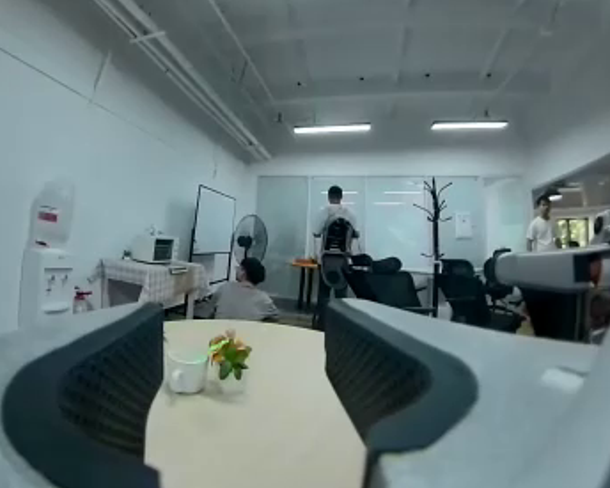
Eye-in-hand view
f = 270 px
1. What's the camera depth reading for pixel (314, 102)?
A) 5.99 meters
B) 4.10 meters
B
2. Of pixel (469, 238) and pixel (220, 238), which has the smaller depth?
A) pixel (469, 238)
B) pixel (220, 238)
B
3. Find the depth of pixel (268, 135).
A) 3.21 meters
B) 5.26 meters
B
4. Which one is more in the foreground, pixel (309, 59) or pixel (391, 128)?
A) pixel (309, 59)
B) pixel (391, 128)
A
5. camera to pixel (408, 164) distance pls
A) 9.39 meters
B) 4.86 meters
B
